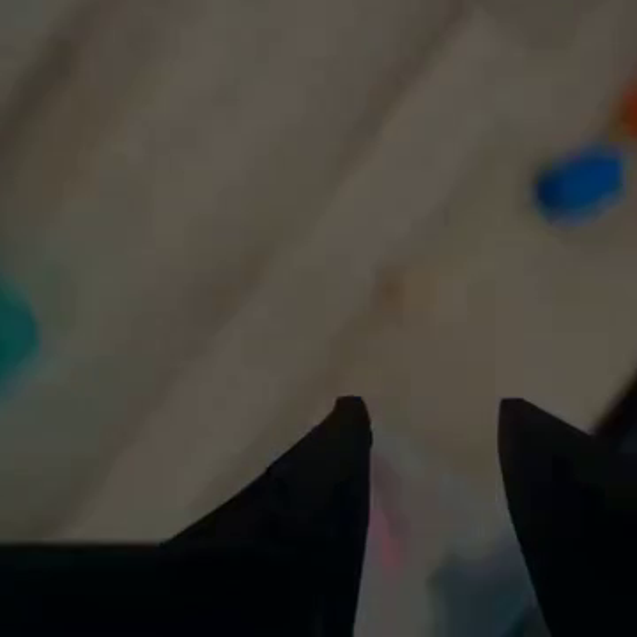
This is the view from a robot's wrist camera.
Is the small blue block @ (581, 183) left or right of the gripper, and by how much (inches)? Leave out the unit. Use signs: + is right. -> 3.3
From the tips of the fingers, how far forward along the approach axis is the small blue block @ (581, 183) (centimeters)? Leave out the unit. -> 18.9
